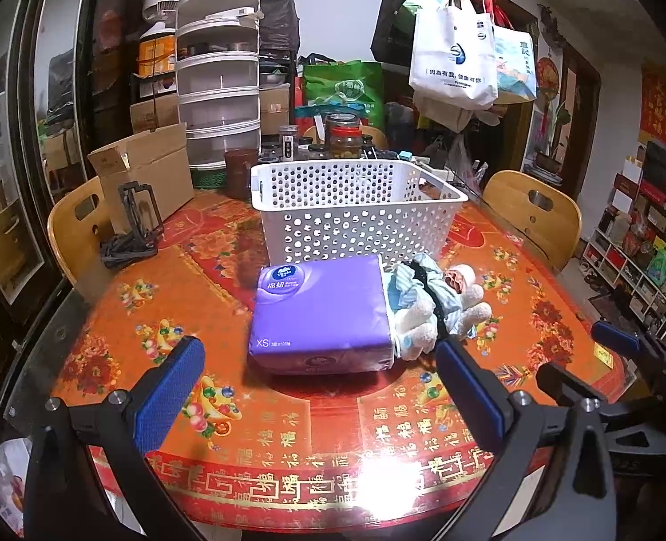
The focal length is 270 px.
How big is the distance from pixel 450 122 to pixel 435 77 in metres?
0.215

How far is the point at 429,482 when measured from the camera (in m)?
0.177

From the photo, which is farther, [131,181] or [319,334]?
[131,181]

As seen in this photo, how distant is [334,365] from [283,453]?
96 millimetres

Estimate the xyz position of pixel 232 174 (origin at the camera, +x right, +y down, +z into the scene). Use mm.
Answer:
(-234, -226, 586)

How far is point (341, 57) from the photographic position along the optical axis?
115.5 centimetres

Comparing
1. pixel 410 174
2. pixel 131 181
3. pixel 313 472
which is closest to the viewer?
pixel 313 472

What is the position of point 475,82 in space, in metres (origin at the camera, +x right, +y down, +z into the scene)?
(0.469, -0.593, 0.635)

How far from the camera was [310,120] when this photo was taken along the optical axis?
108.8cm

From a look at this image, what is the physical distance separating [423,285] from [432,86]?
0.773m

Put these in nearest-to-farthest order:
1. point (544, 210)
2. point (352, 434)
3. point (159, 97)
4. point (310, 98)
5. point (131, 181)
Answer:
1. point (352, 434)
2. point (131, 181)
3. point (544, 210)
4. point (159, 97)
5. point (310, 98)

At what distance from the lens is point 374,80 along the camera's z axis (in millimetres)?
1035

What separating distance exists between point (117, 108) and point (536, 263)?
1.564 meters

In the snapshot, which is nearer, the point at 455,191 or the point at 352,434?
the point at 352,434

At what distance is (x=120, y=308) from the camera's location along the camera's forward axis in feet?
1.021

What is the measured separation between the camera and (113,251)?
38.2 centimetres

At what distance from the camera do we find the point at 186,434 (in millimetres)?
199

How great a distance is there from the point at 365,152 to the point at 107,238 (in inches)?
30.72

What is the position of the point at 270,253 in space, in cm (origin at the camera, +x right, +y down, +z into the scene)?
(-8.3, -2.3, 35.5)

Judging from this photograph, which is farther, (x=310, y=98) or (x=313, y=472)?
(x=310, y=98)

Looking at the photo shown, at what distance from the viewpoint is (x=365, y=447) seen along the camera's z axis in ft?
0.687

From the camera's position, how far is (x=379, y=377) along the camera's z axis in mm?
272

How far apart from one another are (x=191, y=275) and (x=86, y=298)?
203mm
